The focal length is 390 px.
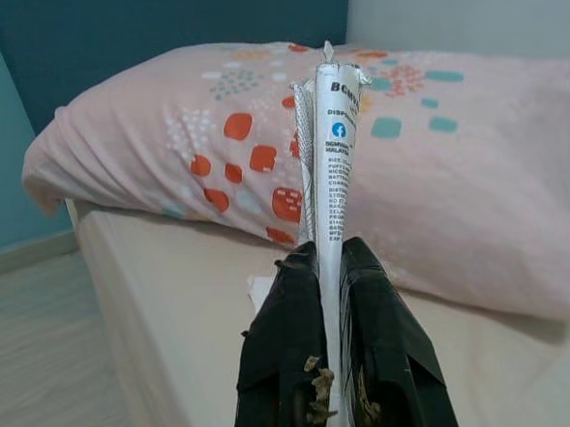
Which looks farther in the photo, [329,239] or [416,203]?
[416,203]

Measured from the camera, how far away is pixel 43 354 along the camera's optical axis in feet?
2.79

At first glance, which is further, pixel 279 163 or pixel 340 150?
pixel 279 163

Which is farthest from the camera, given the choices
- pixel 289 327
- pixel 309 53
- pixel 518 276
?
pixel 309 53

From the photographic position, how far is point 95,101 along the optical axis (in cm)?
46.8

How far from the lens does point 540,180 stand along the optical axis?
308mm

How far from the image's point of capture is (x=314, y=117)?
0.12 m

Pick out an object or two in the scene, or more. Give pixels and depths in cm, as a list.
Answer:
- flat white printed wrapper [332, 166]: 11.1 cm

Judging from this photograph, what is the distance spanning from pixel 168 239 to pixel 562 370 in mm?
380

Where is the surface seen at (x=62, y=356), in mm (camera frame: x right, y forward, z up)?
(-477, 844, -308)

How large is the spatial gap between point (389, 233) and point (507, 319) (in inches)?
4.98

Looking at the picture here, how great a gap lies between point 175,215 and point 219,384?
203 millimetres

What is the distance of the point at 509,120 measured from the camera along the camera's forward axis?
349 millimetres

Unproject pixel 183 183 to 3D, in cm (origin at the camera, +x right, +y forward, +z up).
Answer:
(-10.3, 40.1, 3.1)

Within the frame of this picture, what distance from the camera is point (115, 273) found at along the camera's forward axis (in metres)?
0.42

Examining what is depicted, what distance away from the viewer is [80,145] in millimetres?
448

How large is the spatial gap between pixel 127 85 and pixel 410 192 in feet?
1.17

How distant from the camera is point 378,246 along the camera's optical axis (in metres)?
0.34
